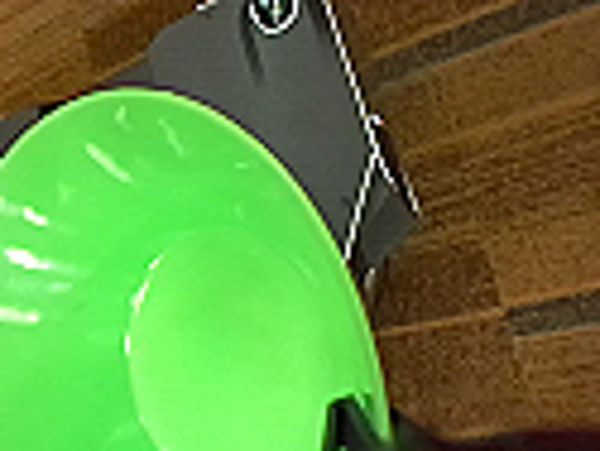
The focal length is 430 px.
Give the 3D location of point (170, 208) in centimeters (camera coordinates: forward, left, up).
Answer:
(17.3, 5.2, 0.7)

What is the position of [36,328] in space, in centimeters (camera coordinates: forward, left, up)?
(17.3, 10.7, -4.2)

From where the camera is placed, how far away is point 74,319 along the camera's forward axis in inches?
6.93

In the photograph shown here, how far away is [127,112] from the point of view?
156 millimetres

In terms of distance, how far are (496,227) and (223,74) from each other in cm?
46.6

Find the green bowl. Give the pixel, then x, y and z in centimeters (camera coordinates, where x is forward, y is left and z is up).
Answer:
[156,290], at (18.0, 6.0, -2.7)

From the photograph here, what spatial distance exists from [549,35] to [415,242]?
368mm

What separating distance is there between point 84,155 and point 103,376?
90 mm

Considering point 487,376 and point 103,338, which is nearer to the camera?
point 103,338

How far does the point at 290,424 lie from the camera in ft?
0.511

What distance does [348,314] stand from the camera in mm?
133

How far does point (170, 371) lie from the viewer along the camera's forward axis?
0.172 metres

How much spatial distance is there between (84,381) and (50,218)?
0.067 metres

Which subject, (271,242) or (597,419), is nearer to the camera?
(271,242)

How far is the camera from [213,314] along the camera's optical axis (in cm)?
16.9

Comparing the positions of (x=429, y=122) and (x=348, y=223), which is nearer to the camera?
(x=348, y=223)

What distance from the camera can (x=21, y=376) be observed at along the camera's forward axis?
17.0cm

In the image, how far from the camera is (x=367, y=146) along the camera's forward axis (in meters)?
0.455
